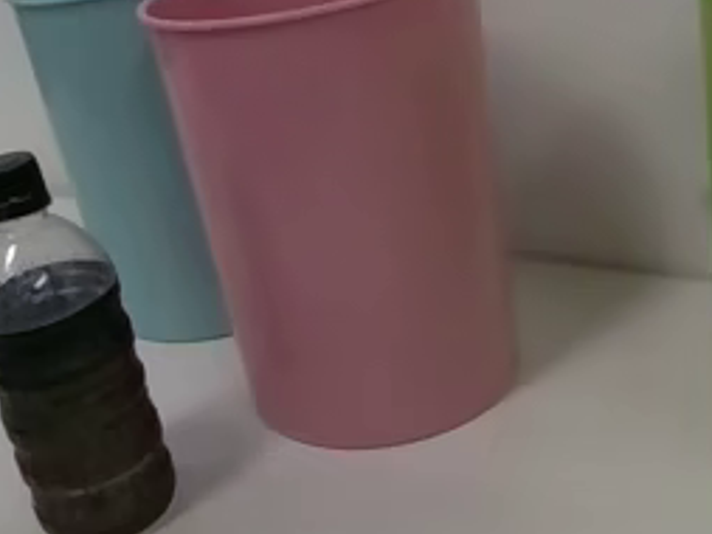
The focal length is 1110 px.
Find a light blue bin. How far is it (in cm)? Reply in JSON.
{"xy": [105, 96], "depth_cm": 62.2}
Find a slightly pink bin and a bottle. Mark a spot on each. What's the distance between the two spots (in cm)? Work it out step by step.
Slightly pink bin: at (339, 147), depth ≈ 48.1 cm
Bottle: at (49, 321), depth ≈ 46.7 cm
Difference across the image ≈ 14.3 cm
Depth difference = 48.1 - 46.7 = 1.4 cm
Total distance = sqrt(difference across the image^2 + depth difference^2) = sqrt(14.3^2 + 1.4^2) = 14.4 cm
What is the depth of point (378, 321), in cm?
52.1
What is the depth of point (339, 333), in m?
0.52
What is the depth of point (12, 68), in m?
0.96
